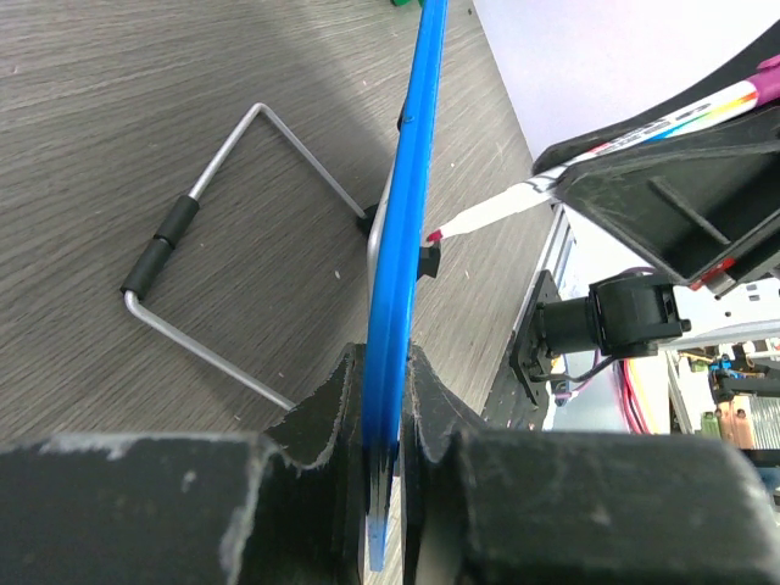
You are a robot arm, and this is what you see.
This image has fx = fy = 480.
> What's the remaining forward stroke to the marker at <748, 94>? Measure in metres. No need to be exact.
0.08 metres
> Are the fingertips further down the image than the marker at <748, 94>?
yes
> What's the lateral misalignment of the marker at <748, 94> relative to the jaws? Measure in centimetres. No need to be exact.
right by 13 centimetres
